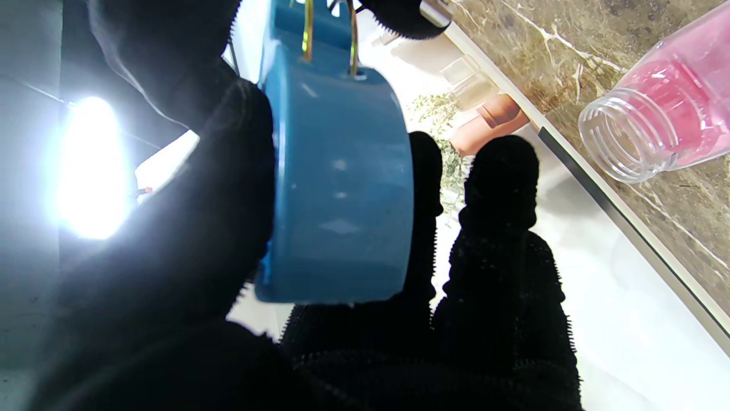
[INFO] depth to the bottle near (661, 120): 13.7 centimetres
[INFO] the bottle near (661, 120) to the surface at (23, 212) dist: 284.7 centimetres
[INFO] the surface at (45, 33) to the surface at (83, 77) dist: 37.2 centimetres
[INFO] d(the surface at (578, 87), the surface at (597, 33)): 8.9 centimetres
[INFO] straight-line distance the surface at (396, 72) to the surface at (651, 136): 76.2 centimetres
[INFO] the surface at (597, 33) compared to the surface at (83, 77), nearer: The surface at (597, 33)
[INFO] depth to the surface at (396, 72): 82.4 centimetres
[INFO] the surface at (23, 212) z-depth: 187.5 centimetres
